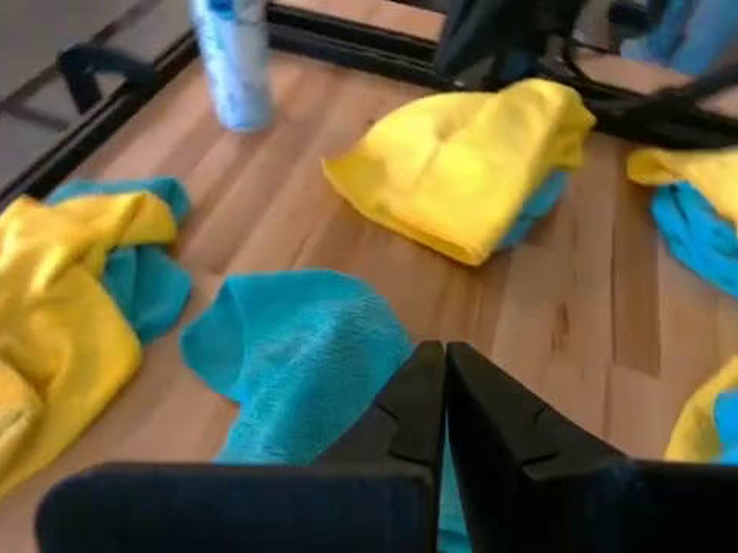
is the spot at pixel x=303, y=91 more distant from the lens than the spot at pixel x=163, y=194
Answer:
Yes
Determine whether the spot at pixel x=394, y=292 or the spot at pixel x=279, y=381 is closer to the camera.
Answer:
The spot at pixel x=279, y=381 is closest.
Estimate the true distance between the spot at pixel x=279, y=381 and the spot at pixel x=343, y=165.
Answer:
About 24.4 centimeters apart.
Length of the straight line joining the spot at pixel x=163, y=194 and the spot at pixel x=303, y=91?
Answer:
Around 22.1 centimeters, point to point.
